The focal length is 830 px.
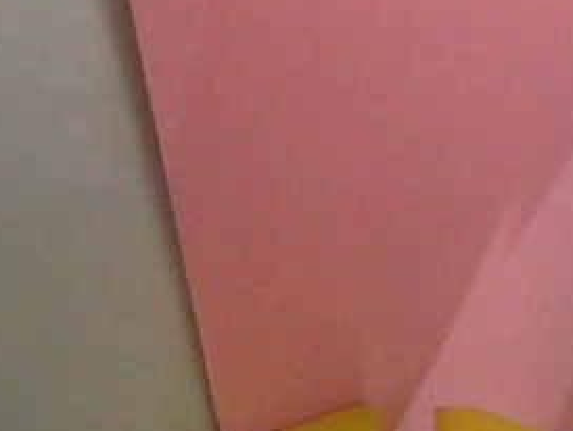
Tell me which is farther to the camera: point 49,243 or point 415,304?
point 415,304

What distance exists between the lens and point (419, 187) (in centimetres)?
9.1

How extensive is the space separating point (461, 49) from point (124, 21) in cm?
3.9

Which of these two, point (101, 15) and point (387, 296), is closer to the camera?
point (101, 15)

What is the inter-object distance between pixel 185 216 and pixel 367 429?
30 mm

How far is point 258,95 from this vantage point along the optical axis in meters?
0.076

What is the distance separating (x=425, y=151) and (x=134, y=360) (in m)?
0.037

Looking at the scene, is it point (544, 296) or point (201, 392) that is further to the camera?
point (544, 296)

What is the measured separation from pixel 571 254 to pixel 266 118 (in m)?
0.054

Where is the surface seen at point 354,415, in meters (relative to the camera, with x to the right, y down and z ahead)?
(0.007, 0.021, 0.089)

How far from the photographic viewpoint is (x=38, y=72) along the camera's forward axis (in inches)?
2.56

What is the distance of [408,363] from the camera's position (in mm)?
97

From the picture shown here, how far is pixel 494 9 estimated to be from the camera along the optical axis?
0.090 meters

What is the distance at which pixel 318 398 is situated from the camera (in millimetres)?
90

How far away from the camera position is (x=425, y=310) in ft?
0.316

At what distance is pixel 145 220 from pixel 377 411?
0.038m

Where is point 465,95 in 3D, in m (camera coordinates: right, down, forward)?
(0.020, -0.014, 0.091)

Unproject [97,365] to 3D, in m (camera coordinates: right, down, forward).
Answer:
(-0.016, 0.013, 0.075)

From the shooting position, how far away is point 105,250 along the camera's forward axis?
0.072 meters

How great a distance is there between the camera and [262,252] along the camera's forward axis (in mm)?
81
